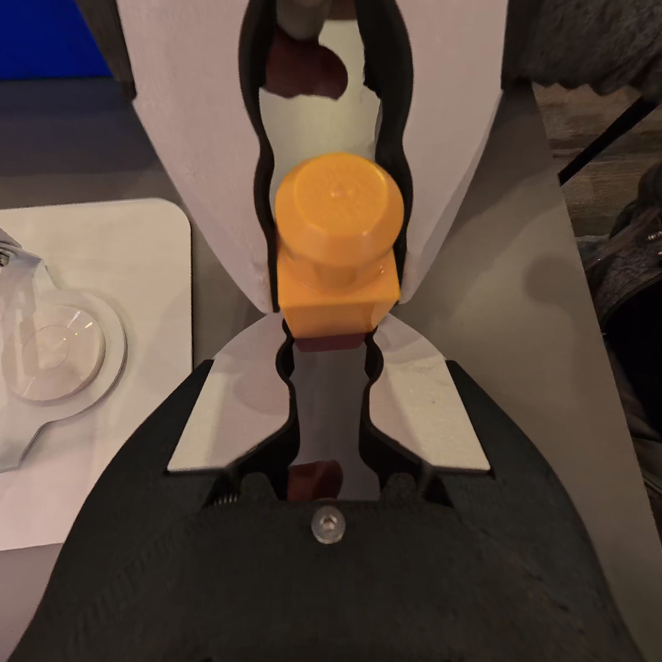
the point at (26, 435) depth estimate: 0.17m
the point at (559, 13) depth estimate: 0.19m
the point at (130, 238) depth estimate: 0.20m
the point at (50, 507) depth estimate: 0.17m
the point at (69, 1) depth estimate: 0.18m
the point at (585, 199) depth estimate: 1.13m
measured depth of the point at (641, 442): 0.22m
Distance (the point at (641, 442), the point at (585, 199)): 1.36m
